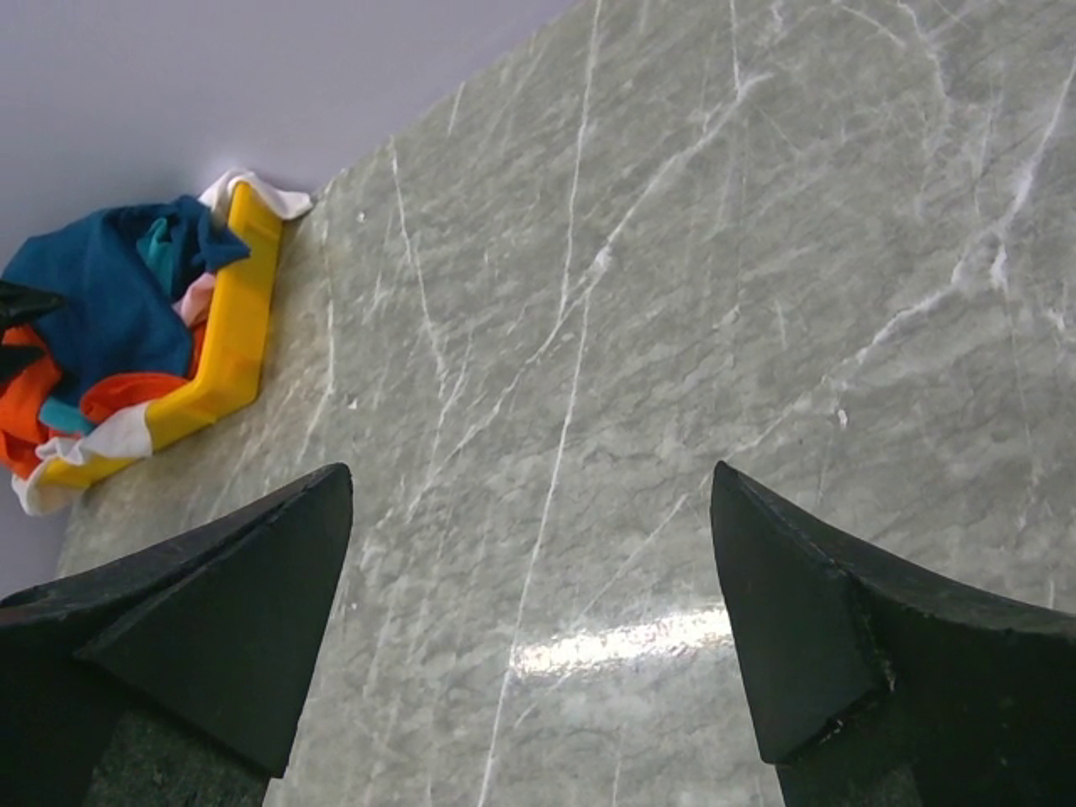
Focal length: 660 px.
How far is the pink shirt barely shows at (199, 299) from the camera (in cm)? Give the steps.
Actual span ≈ 4.9 cm
Endpoints: (184, 321), (215, 279)
Span in pixels = √((215 − 184)² + (321 − 279)²) = 52 px
Distance = focal length × actual span / span in pixels = 660 × 4.9 / 52 = 62.2 cm
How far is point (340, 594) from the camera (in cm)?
45.8
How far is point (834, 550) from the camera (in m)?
0.10
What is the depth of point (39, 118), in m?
0.61
